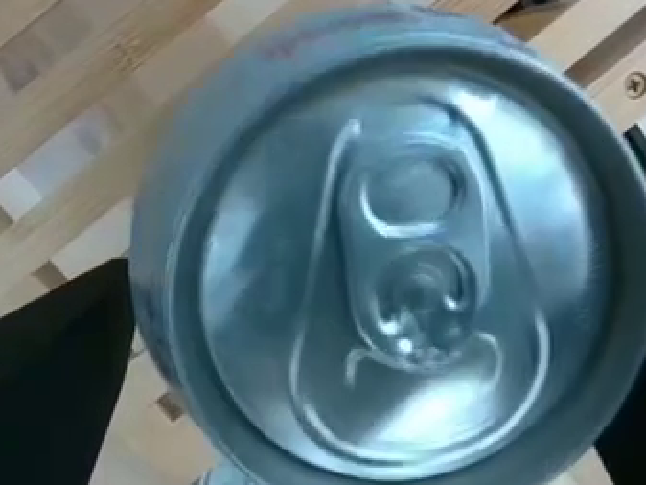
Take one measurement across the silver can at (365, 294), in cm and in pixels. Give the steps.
Actual size: about 6.2 cm
Opposite edges: (215, 445), (573, 87)
Apparent size = sqrt((573 - 215)^2 + (445 - 87)^2) = 506 px
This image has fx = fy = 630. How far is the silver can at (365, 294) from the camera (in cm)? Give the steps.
Distance = focal length * actual size / apparent size = 630 * 6.2 / 506 = 7.7 cm
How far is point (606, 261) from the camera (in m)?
0.081
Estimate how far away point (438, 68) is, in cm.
7.4
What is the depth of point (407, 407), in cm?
8.0
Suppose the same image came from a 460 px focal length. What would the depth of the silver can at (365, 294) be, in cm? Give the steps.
Distance = focal length * actual size / apparent size = 460 * 6.2 / 506 = 5.6 cm
